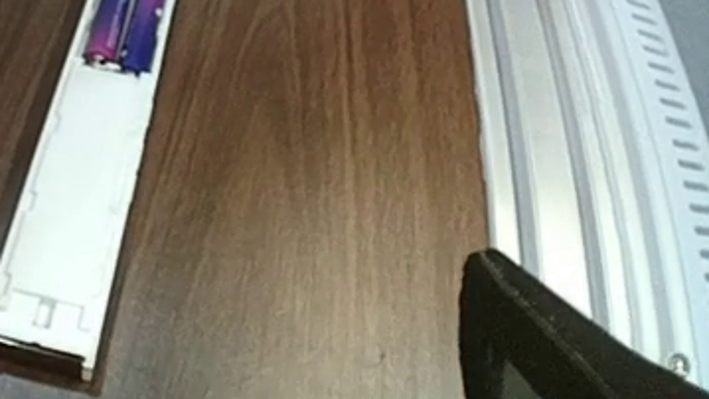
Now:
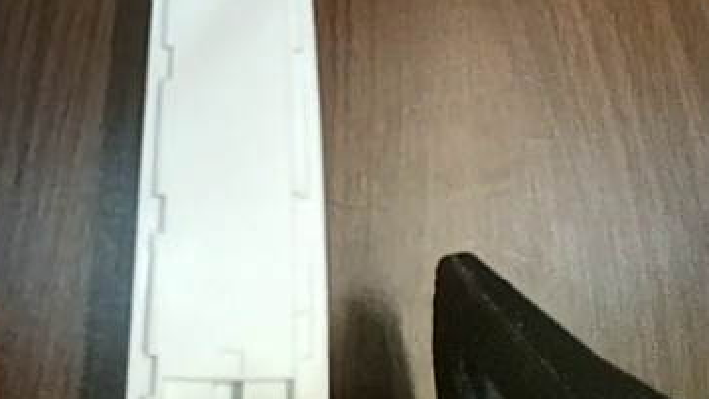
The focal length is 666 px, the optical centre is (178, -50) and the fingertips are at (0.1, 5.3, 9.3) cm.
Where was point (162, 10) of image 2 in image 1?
[60, 95]
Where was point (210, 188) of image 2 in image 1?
[64, 195]
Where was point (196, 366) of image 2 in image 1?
[33, 285]
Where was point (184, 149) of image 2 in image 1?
[54, 170]
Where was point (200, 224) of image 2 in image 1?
[53, 211]
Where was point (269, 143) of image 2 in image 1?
[103, 179]
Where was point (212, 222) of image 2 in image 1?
[60, 212]
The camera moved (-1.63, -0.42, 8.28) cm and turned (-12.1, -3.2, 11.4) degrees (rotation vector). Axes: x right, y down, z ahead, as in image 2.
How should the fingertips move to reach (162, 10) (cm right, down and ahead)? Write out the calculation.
Match in image 1: (60, 95)
Lens distortion: too large to triangulate
Estimated depth: about 11.8 cm
Right of the camera = (x - centre x) * depth / focal length = (162 - 178) * 11.8 / 666 = -0.3 cm
Down from the camera = (y - centre y) * depth / focal length = (10 - (-50)) * 11.8 / 666 = 1.1 cm
From the fingertips = (right, down, depth) - fingertips = (-0.3, 1.1, 11.8) - (0.1, 5.3, 9.3) = (-0.4, -4.2, 2.5) cm
If I closed now, would that point be between the fingertips? no
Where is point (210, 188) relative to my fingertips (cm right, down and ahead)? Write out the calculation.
Match in image 1: (64, 195)
Lens distortion: too large to triangulate
Estimated depth: about 9.8 cm
Right of the camera: about 0.5 cm
Down from the camera: about 3.7 cm
From the fingertips = (right, down, depth) - fingertips = (0.5, 3.7, 9.8) - (0.1, 5.3, 9.3) = (0.4, -1.6, 0.5) cm
If I closed now, would that point be between the fingertips? maybe
